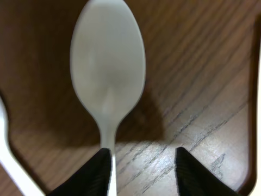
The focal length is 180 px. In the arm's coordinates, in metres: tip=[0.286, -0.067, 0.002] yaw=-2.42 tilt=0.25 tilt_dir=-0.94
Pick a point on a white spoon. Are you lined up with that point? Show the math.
White spoon: at (108, 65)
Where the gripper would land: (139, 147)
Error right in the image ≈ -0.018 m
Error up in the image ≈ 0.051 m
Image right, in the arm's axes = (cos(yaw), sin(yaw)) = (cos(-2.42), sin(-2.42)) = (-0.751, -0.661)
Image up, in the arm's axes = (-sin(yaw), cos(yaw)) = (0.661, -0.751)
Move = error right × image right + error up × image up = -0.018 × (-0.751, -0.661) + 0.051 × (0.661, -0.751) = (0.047, -0.026) m
Goal = tip + move = (0.286, -0.067) + (0.047, -0.026) = (0.333, -0.093) m
Distance to move = √(0.047² + (-0.026)²) = 0.054 m
Lined up (within 0.02 m)? 0.054 ≥ 0.02, so no
